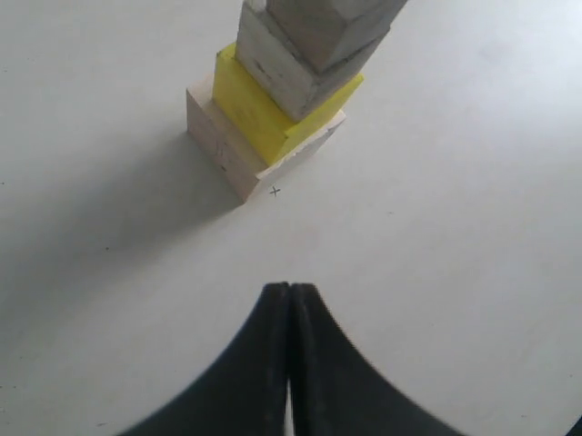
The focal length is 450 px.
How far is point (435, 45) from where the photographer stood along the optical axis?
445 millimetres

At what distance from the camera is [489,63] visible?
17.91 inches

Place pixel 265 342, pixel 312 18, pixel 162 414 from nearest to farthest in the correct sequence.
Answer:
pixel 162 414 < pixel 265 342 < pixel 312 18

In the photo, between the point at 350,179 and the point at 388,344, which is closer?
the point at 388,344

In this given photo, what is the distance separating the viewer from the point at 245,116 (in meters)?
0.268

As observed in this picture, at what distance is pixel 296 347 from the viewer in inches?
3.77

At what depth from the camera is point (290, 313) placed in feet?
0.322

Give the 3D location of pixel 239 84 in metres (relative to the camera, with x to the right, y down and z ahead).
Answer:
(-0.027, -0.061, 0.244)

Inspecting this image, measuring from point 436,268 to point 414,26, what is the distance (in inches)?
9.29

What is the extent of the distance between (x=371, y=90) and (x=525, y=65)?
0.575ft

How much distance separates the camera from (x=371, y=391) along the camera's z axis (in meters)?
0.070

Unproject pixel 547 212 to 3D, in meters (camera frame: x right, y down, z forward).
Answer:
(0.247, 0.014, 0.432)

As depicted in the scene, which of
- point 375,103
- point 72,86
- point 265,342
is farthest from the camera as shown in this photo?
point 375,103

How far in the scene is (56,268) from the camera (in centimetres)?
32.7

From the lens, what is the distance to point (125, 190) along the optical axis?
1.148ft

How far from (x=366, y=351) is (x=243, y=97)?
0.231 m

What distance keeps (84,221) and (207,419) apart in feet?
1.025

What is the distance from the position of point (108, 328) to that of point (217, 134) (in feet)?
0.529

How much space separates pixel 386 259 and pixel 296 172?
109 millimetres

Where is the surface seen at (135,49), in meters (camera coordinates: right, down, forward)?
(-0.128, -0.124, 0.376)

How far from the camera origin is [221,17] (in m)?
0.399

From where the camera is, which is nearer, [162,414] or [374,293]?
[162,414]

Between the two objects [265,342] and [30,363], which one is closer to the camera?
[265,342]
